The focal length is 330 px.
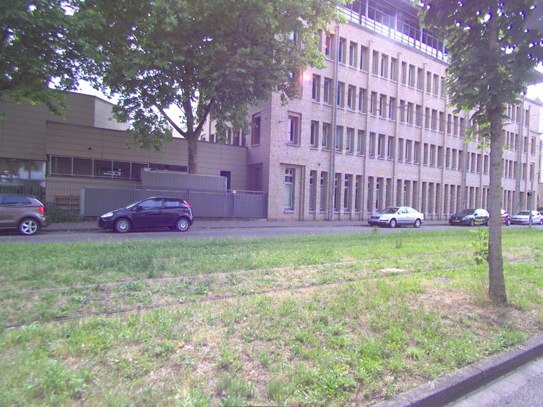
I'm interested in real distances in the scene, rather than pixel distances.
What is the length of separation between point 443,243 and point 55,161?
2332cm

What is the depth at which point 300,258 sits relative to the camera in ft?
25.9

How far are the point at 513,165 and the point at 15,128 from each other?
170 feet

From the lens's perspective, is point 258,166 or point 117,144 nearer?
point 117,144

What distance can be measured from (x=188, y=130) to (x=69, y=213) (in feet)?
26.2

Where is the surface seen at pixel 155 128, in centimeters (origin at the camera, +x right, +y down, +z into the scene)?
(-531, -328, 1512)

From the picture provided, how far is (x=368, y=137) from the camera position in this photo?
28.8 m

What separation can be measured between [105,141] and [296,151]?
12.4 m

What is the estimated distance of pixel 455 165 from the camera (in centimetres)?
3630

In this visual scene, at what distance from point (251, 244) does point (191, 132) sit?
12.1 metres

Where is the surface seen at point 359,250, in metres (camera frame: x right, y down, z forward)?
(2.44, 1.26, 9.36)

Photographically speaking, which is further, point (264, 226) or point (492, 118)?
point (264, 226)

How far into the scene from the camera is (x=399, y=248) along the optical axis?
10310 mm

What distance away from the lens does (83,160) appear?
75.4ft

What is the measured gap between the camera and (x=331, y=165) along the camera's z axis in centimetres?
2572

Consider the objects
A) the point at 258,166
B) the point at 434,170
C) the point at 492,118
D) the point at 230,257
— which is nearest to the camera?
the point at 492,118

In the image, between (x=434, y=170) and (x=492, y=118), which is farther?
(x=434, y=170)

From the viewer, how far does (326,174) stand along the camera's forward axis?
1009 inches

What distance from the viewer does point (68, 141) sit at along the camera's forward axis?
1871cm

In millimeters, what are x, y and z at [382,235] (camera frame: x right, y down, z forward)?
(4617, 1294, 14048)

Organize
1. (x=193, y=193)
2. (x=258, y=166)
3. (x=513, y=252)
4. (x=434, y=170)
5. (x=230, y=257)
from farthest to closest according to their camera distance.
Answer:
(x=434, y=170) > (x=258, y=166) > (x=193, y=193) > (x=513, y=252) > (x=230, y=257)

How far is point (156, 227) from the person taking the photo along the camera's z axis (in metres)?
15.4

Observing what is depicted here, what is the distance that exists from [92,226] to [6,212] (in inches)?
134
